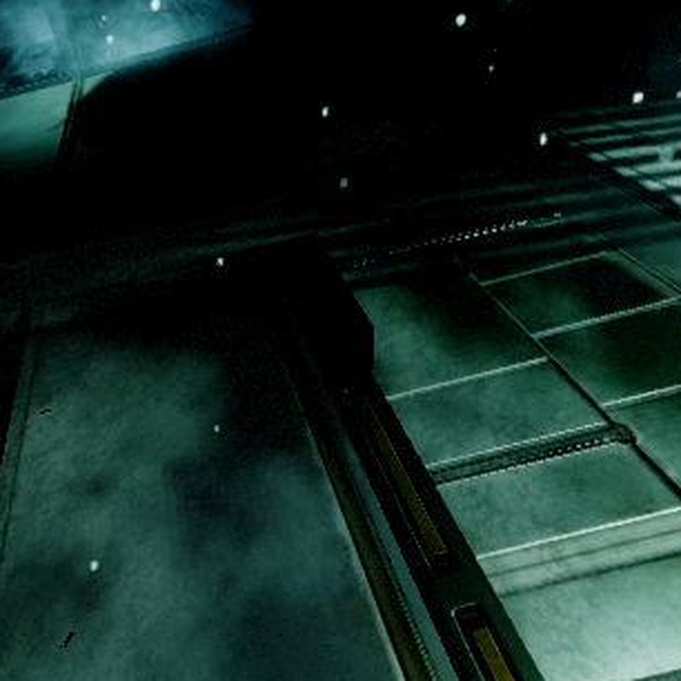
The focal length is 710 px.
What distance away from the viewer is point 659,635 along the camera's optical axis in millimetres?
1008

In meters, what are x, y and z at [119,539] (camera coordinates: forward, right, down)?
(1.21, -0.40, 0.36)

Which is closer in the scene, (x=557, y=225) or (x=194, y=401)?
(x=194, y=401)

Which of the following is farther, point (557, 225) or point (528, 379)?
point (557, 225)

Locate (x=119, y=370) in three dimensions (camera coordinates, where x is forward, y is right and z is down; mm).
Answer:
(1689, -551, 76)

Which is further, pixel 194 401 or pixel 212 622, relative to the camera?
pixel 194 401

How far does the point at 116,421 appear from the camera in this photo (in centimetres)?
151

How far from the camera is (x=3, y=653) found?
103 centimetres

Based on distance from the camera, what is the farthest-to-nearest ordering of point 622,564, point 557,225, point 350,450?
1. point 557,225
2. point 350,450
3. point 622,564

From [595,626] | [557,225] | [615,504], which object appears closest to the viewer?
[595,626]

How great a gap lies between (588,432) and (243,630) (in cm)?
71

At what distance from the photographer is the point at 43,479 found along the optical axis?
4.50ft

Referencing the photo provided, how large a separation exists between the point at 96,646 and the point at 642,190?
72.7 inches

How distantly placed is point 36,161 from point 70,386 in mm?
2189

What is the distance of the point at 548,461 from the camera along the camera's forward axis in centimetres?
130

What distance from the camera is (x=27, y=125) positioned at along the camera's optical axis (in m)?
4.09

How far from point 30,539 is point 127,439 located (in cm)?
30

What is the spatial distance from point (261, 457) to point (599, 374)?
2.21ft

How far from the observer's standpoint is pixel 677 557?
3.65 feet

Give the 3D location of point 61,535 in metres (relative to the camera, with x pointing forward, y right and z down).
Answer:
(1.23, -0.52, 0.36)

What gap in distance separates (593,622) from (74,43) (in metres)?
6.46

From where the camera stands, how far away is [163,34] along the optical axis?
7057 mm

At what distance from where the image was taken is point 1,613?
109 cm
